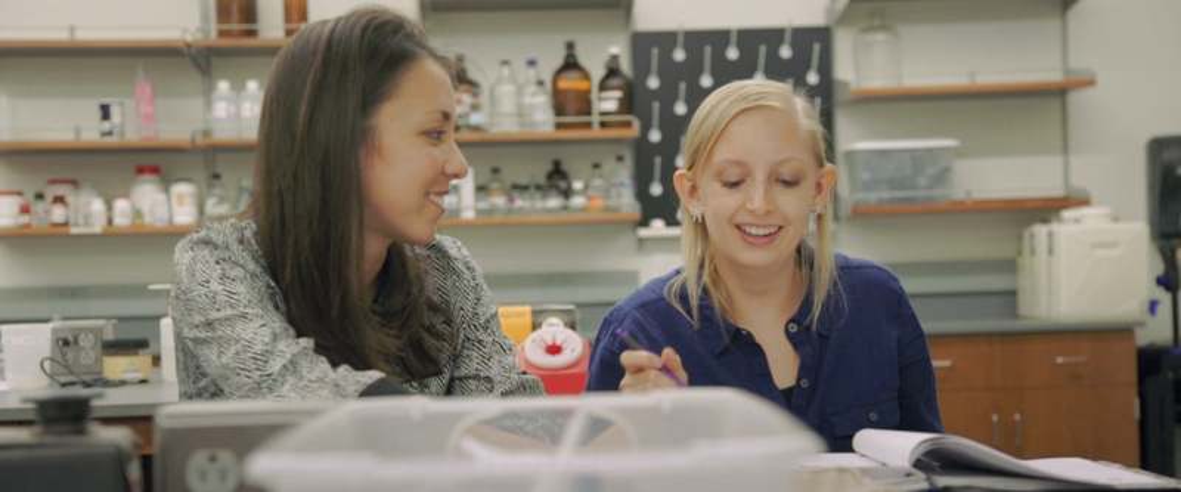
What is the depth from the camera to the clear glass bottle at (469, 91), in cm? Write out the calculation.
Edge pixels: (463, 54), (470, 129)
Physical size across the view ≈ 26.1 cm
Size in pixels = √((470 - 463)² + (129 - 54)²) = 75 px
Focal length ≈ 1150 px
Depth = focal length × physical size / size in pixels = 1150 × 26.1 / 75 = 400.2 cm
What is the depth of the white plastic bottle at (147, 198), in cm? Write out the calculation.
Edge pixels: (146, 164), (151, 225)
Physical size across the view ≈ 21.7 cm
Size in pixels = √((151 - 146)² + (225 - 164)²) = 61 px
Depth = focal length × physical size / size in pixels = 1150 × 21.7 / 61 = 409.1 cm
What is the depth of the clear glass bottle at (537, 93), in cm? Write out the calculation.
Edge pixels: (533, 57), (538, 130)
Physical size across the view ≈ 26.1 cm
Size in pixels = √((538 - 533)² + (130 - 57)²) = 73 px
Depth = focal length × physical size / size in pixels = 1150 × 26.1 / 73 = 411.2 cm
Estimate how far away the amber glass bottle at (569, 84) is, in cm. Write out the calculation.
Edge pixels: (572, 40), (571, 128)
Physical size across the view ≈ 31.1 cm
Size in pixels = √((572 - 571)² + (128 - 40)²) = 88 px
Depth = focal length × physical size / size in pixels = 1150 × 31.1 / 88 = 406.4 cm
